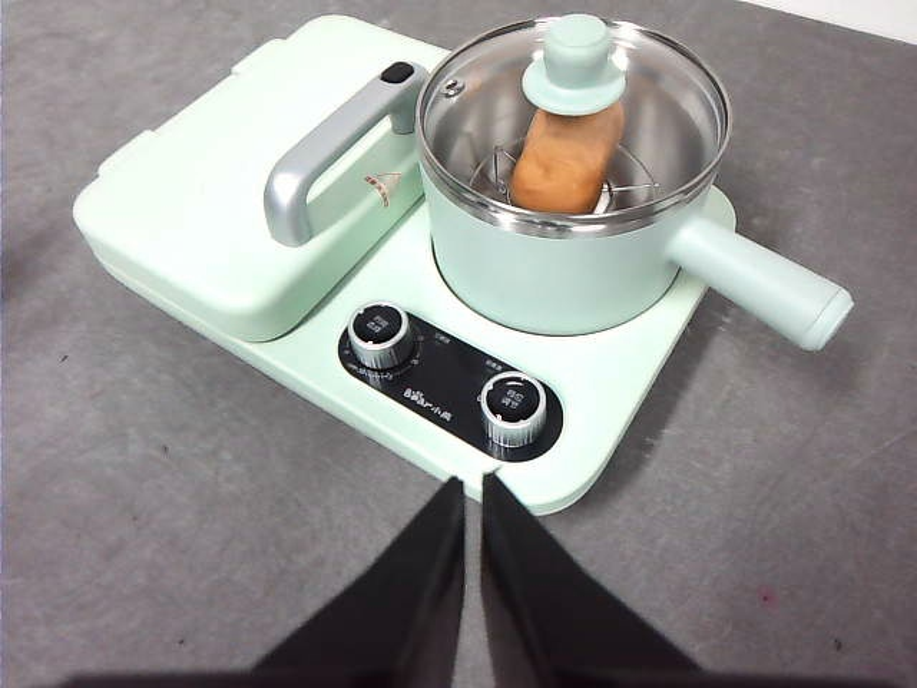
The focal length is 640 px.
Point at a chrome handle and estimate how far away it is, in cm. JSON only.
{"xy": [323, 159], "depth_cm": 34.6}
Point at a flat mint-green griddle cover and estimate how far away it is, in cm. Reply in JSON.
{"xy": [215, 201], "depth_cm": 38.3}
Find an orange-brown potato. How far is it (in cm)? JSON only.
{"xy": [566, 159], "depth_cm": 32.7}
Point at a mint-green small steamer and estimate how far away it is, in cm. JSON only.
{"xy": [552, 273], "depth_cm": 31.4}
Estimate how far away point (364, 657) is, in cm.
6.8
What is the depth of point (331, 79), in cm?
44.4
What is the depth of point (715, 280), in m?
0.31
